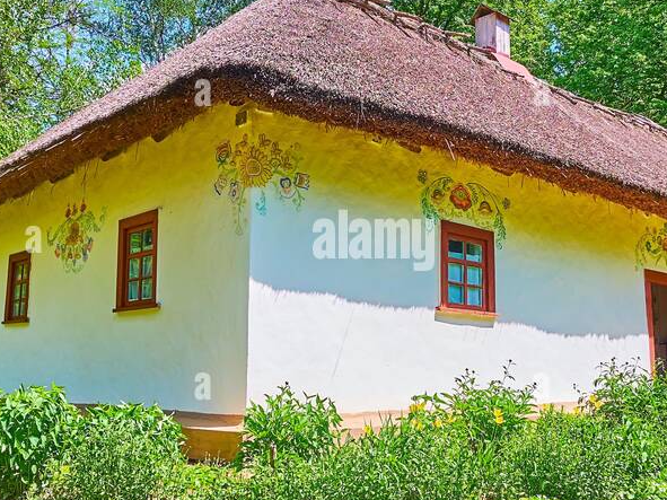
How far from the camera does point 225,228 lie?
6.30m

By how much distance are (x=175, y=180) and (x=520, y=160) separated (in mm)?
3468

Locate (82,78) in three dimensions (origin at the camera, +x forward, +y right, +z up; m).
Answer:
(16.35, -5.61, 3.83)

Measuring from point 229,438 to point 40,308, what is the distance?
4.77m

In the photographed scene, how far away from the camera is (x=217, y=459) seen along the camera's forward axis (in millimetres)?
5763

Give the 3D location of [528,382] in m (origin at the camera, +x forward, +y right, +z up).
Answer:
(7.87, 2.28, -1.54)

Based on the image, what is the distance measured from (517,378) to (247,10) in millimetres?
5272

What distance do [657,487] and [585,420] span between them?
0.96 metres

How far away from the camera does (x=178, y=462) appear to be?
16.1 feet

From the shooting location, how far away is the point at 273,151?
6310mm

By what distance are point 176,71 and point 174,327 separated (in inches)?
92.8

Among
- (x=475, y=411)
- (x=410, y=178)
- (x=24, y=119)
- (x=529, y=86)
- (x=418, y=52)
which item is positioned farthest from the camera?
(x=24, y=119)

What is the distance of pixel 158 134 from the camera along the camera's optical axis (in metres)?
6.80

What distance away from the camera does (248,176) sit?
6217 millimetres

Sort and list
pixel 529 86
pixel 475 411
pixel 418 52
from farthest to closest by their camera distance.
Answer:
pixel 529 86, pixel 418 52, pixel 475 411

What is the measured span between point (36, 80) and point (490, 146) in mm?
13008

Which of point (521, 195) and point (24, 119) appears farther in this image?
point (24, 119)

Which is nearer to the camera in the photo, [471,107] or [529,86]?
[471,107]

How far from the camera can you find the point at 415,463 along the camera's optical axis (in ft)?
15.3

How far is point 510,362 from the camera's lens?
25.3 ft

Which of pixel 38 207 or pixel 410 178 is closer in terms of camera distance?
pixel 410 178

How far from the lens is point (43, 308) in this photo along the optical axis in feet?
30.3

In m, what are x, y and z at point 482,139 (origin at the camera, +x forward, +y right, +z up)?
(6.64, 1.44, 1.04)
